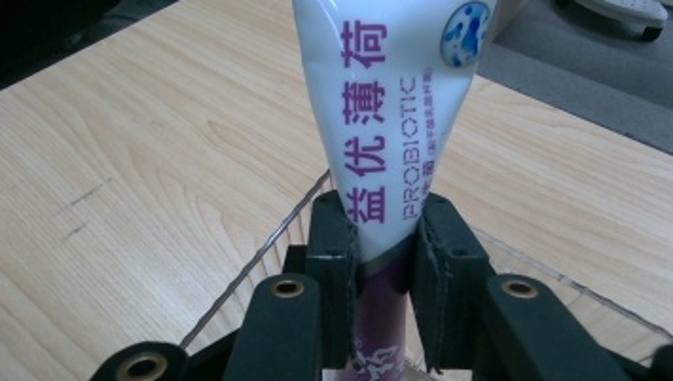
the surface at x=139, y=247 range from camera (m): 0.250
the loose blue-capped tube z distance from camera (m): Loose blue-capped tube not found
farther from camera (the toothpaste tube vs the surface at x=226, y=141): surface at x=226, y=141
